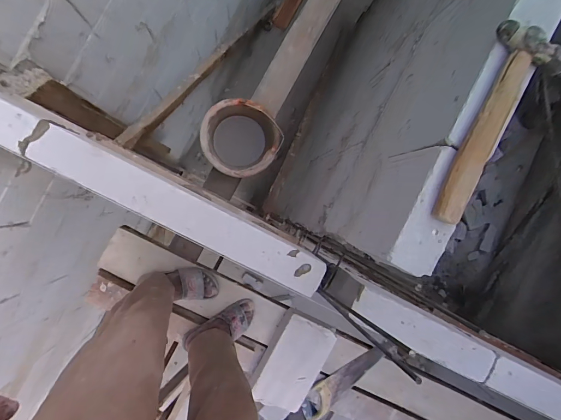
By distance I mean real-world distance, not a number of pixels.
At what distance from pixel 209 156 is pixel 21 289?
0.984m

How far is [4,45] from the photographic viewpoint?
77.2cm

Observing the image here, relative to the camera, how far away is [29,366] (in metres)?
1.881

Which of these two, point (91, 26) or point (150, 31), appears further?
point (150, 31)

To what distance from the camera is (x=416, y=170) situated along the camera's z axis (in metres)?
0.535

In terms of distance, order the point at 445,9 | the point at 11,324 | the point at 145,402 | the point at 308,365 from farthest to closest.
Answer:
the point at 11,324
the point at 308,365
the point at 445,9
the point at 145,402

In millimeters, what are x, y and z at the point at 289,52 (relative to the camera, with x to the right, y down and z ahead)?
(35, -606, 1336)

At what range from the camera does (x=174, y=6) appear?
1.426 m

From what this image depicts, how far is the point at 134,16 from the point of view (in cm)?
120.3

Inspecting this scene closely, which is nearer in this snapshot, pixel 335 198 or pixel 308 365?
pixel 335 198

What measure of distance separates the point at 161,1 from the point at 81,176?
3.290ft

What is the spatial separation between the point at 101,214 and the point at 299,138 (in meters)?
1.133

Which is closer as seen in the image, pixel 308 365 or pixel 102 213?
pixel 308 365

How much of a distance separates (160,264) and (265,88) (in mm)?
775

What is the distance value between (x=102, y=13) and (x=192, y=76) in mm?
920

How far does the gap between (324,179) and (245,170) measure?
10.74 inches

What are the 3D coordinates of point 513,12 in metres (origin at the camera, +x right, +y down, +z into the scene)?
(0.339, -0.287, 0.503)

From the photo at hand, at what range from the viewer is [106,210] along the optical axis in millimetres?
1871

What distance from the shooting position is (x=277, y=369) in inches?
50.60

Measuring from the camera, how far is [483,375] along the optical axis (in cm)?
76.1

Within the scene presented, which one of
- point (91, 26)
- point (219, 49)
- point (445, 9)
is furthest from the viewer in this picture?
point (219, 49)

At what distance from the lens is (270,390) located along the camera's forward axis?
50.36 inches

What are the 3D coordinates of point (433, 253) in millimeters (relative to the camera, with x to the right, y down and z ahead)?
(219, 62, 496)
